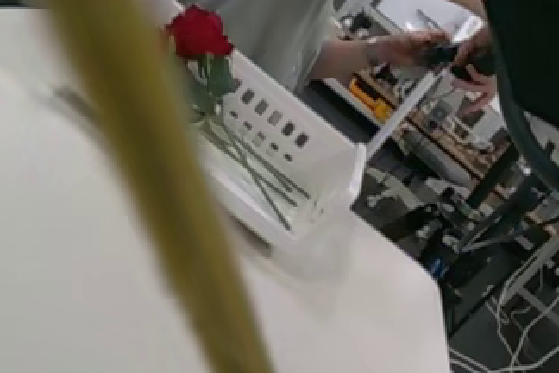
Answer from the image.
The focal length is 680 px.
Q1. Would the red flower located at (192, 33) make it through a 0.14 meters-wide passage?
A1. yes

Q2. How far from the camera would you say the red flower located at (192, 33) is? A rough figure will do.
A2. about 0.85 meters

